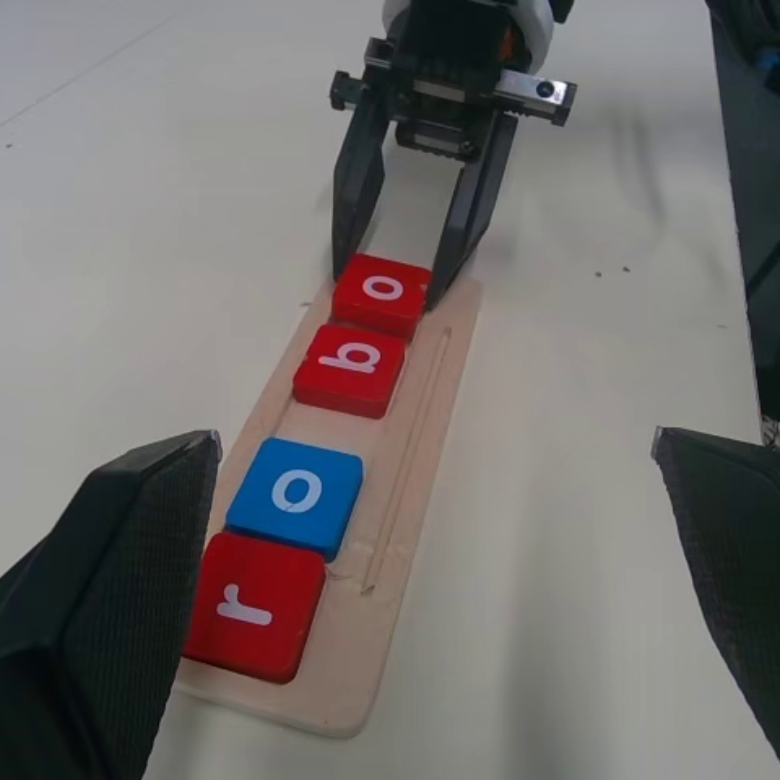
the blue block width (real) = 3.2 centimetres
greater camera distance (the blue block, the wooden tray) = The blue block
